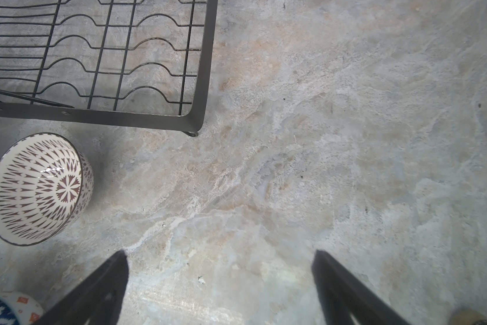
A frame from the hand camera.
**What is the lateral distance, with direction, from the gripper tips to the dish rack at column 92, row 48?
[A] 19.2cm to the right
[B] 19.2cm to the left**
[B]

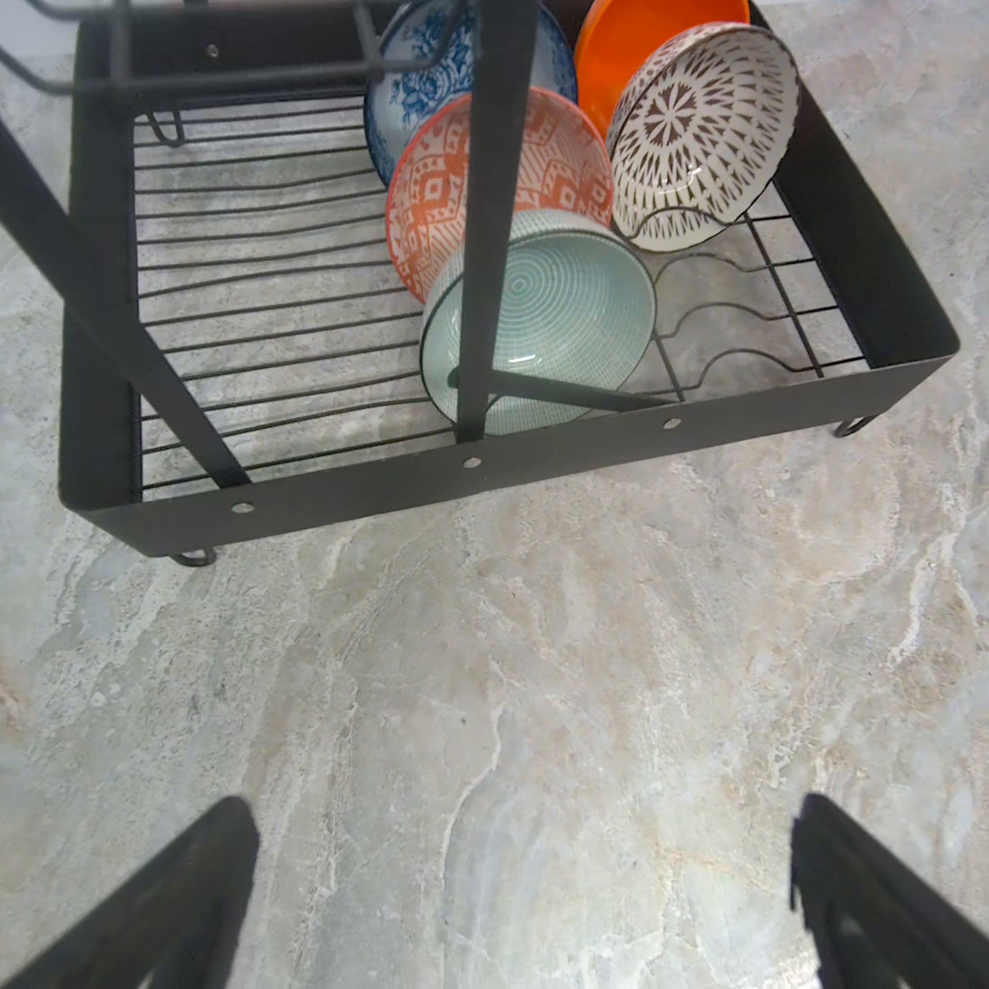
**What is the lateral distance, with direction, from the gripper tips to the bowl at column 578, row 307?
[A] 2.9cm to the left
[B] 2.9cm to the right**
[B]

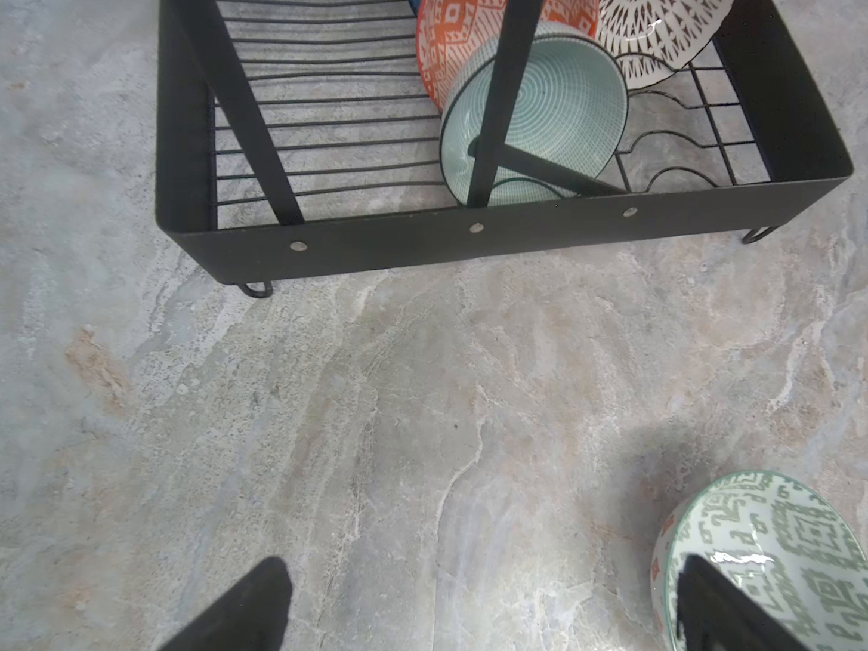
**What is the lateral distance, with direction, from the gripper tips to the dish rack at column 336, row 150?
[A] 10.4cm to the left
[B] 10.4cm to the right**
[A]

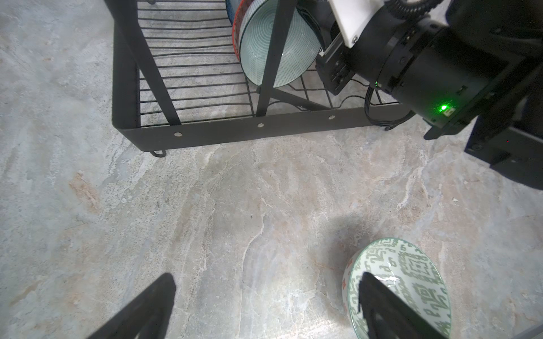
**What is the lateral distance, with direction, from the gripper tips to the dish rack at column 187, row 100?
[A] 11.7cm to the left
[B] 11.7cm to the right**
[A]

